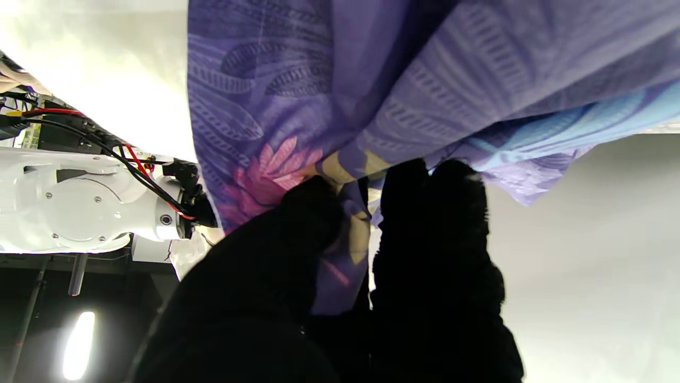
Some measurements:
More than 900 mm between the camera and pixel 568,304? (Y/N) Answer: N.
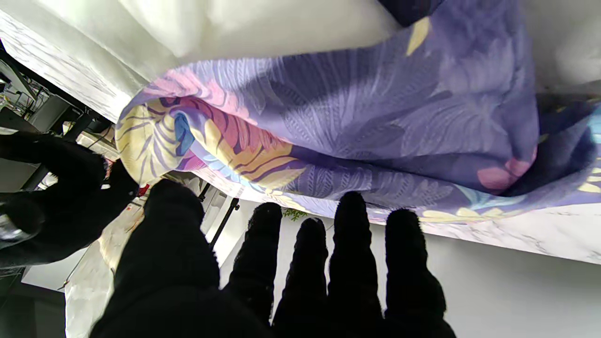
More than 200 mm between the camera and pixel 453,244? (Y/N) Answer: Y.
